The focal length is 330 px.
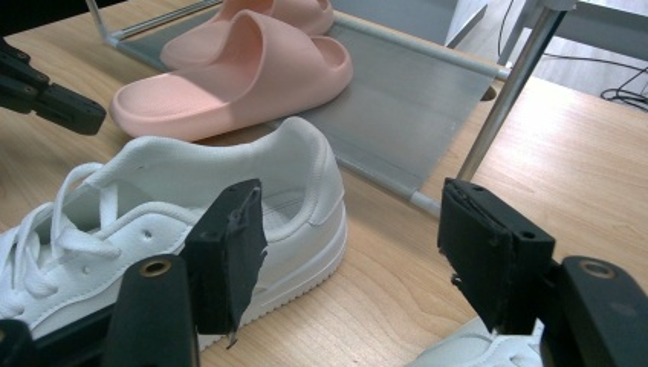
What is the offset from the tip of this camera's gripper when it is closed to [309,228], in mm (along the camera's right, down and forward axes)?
(-16, 18, 68)

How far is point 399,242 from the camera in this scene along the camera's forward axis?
0.257 m

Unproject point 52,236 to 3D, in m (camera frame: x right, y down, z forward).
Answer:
(-0.123, 0.024, 0.149)

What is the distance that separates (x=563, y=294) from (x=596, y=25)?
5.811 ft

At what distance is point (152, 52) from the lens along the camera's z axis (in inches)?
16.78

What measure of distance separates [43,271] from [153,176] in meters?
0.064

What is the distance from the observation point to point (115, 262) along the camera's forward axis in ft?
0.472

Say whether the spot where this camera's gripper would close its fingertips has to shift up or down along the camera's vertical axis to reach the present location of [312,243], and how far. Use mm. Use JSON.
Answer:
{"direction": "down", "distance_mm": 28}

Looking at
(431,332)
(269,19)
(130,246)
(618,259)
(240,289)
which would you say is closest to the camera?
(240,289)

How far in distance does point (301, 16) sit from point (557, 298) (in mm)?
437

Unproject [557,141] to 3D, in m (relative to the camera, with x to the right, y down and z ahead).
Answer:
(0.245, -0.044, 0.346)

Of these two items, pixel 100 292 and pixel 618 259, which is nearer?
pixel 100 292

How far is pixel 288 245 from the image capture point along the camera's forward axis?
17.7 cm

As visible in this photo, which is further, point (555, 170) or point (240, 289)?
point (555, 170)

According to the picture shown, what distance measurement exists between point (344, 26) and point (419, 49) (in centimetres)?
12.0

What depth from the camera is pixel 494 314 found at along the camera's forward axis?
0.076 metres

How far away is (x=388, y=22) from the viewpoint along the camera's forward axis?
5.818ft

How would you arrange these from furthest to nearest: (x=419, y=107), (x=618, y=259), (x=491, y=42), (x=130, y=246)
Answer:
(x=491, y=42)
(x=419, y=107)
(x=618, y=259)
(x=130, y=246)

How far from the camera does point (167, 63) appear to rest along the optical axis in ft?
1.209

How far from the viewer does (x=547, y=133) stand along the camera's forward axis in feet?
1.161

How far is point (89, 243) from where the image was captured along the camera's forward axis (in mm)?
138

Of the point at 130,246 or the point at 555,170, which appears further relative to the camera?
the point at 555,170

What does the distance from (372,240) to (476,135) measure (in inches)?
7.03

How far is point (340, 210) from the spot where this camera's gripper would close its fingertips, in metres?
0.094

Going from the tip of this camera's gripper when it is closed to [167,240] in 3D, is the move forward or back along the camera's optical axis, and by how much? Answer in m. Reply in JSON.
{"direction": "forward", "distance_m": 0.032}

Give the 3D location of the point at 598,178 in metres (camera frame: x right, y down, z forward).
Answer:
(0.262, -0.005, 0.314)

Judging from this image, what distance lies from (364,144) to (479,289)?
25.1cm
